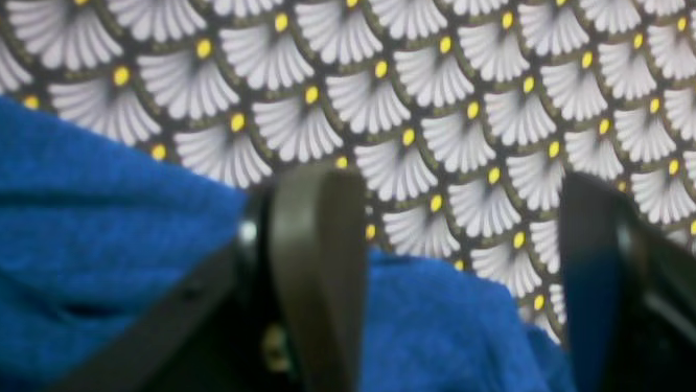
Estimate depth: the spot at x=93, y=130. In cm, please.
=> 20.8 centimeters or so.
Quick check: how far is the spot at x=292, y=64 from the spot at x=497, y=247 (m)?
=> Estimated: 0.103 meters.
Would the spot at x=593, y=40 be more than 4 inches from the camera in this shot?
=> Yep.
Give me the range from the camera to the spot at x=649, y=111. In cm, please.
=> It's about 23.4 centimeters away.
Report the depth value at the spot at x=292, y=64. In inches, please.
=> About 8.6 inches.
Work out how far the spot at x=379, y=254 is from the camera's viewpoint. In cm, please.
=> The camera is 21.3 centimeters from the spot at x=379, y=254.
